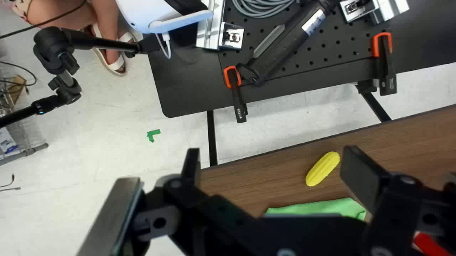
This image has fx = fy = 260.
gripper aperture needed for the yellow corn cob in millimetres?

40 millimeters

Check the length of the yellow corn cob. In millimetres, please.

102 millimeters

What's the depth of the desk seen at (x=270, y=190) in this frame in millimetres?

617 millimeters

